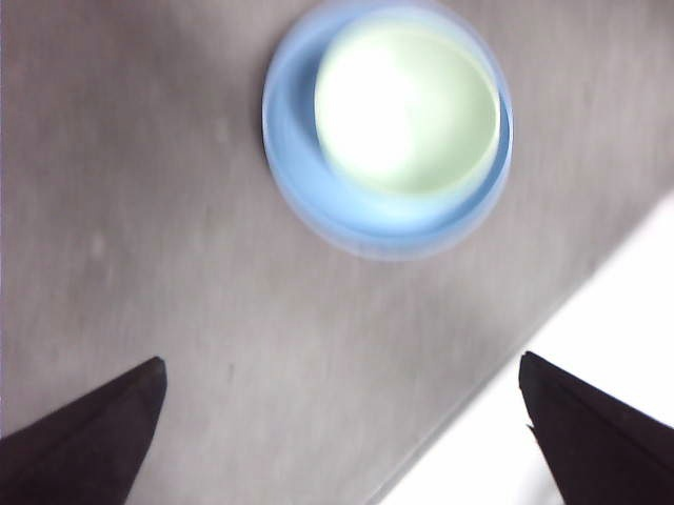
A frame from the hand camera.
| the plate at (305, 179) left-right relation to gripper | Left. |
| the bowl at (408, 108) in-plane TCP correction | Right: 51 mm, up: 45 mm. |
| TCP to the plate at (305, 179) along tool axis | 264 mm. |
